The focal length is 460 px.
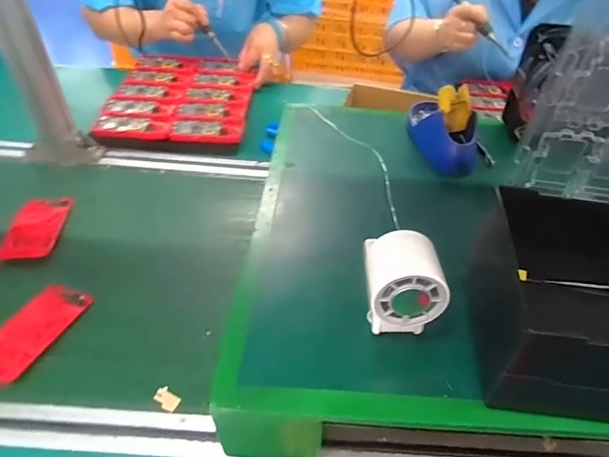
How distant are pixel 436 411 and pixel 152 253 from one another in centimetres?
40.8

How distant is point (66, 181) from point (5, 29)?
21.1 cm

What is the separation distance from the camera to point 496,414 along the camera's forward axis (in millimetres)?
359

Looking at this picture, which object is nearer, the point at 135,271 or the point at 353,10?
the point at 135,271

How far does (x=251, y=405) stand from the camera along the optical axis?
36.7 cm

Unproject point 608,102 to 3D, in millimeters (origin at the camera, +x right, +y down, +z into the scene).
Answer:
(227, -94, 328)

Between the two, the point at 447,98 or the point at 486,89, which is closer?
the point at 447,98

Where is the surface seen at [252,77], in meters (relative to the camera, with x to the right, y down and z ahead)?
(-0.103, -0.308, 0.963)

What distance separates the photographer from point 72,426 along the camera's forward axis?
0.456m

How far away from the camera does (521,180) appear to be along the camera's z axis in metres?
0.398

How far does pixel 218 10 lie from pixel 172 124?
37.1 centimetres

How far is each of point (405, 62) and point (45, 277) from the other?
2.835 feet

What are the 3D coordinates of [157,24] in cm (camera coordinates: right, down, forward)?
(-28.0, -39.4, 93.3)

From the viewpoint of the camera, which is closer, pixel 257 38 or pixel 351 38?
pixel 257 38

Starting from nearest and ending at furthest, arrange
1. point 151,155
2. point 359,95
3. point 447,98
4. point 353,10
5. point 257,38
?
point 447,98 → point 151,155 → point 359,95 → point 257,38 → point 353,10

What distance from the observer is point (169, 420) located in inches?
18.31

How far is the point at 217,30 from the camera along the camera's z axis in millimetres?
1086

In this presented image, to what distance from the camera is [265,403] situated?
1.211ft

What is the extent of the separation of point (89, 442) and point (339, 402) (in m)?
0.249

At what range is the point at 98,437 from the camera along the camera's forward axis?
449 mm

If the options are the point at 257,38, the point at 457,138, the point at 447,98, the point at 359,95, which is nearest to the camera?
the point at 447,98

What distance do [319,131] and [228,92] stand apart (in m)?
0.328

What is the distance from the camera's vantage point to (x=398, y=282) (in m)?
0.351
